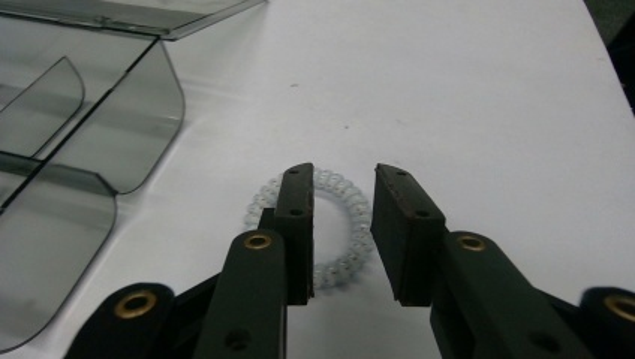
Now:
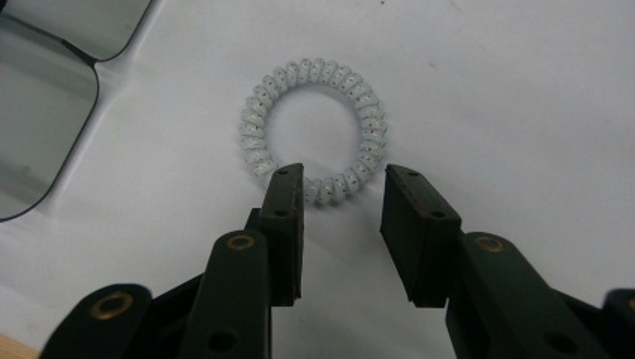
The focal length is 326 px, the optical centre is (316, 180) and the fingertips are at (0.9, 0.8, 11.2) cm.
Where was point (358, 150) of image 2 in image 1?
[352, 234]
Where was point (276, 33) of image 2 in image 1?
[267, 158]
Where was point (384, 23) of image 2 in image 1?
[351, 139]
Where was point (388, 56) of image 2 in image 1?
[360, 161]
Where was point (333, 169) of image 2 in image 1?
[334, 255]
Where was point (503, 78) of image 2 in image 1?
[456, 163]
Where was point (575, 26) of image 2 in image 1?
[494, 123]
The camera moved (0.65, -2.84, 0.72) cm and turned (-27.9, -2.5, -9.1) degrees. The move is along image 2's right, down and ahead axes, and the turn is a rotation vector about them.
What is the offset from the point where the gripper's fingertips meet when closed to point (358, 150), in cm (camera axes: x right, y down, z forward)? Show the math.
In image 1: (352, 234)
Lens distortion: small
Corrected for the turn = (352, 234) rotated by (27.9, 2.5, 9.1) degrees = (372, 78)
Disparity in y = 78 − 150 = -72 px
Pixels from centre = 78 − 180 = -102 px
Depth = (focal length × move down − pixels from centre × move ahead) / disparity = (326 × (-2.84) − (-102) × 0.72) / (-72) = (-925.84 − (-73.44)) / (-72) = -852.4 / (-72) = 11.8 cm
Right of the camera = (x − centre x) × depth / focal length = (358 − 316) × 11.8 / 326 = 1.5 cm
Down from the camera = (y − centre y) × depth / focal length = (150 − 180) × 11.8 / 326 = -1.1 cm
Offset = (right, down, depth) − fingertips = (1.5, -1.1, 11.8) − (0.9, 0.8, 11.2) = (0.6, -1.9, 0.6) cm
Would closing now pinch that exact spot? maybe
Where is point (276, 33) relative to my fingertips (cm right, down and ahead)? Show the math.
In image 1: (267, 158)
Lens distortion: small
Corrected for the turn = (267, 158) rotated by (27.9, 2.5, 9.1) degrees = (293, -29)
Disparity in y = -29 − 33 = -62 px
Pixels from centre = -29 − 180 = -209 px
Depth = (focal length × move down − pixels from centre × move ahead) / disparity = (326 × (-2.84) − (-209) × 0.72) / (-62) = (-925.84 − (-150.48)) / (-62) = -775.36 / (-62) = 12.5 cm
Right of the camera = (x − centre x) × depth / focal length = (276 − 316) × 12.5 / 326 = -1.5 cm
Down from the camera = (y − centre y) × depth / focal length = (33 − 180) × 12.5 / 326 = -5.6 cm
Offset = (right, down, depth) − fingertips = (-1.5, -5.6, 12.5) − (0.9, 0.8, 11.2) = (-2.4, -6.4, 1.3) cm
Would closing now pinch that exact spot? no
